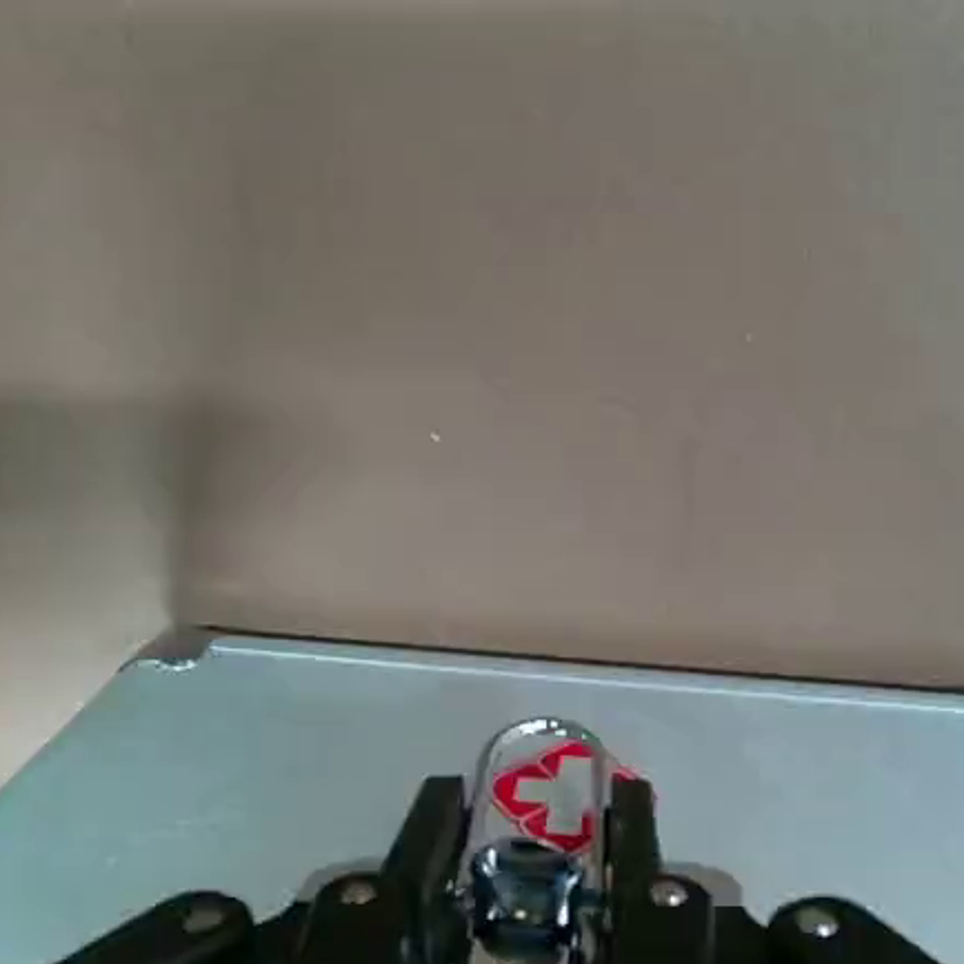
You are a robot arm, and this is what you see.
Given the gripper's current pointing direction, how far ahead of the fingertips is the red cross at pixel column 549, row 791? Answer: Roughly 0.4 in
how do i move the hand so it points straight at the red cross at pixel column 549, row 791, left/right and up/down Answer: Right: 0.0 in and up: 0.1 in
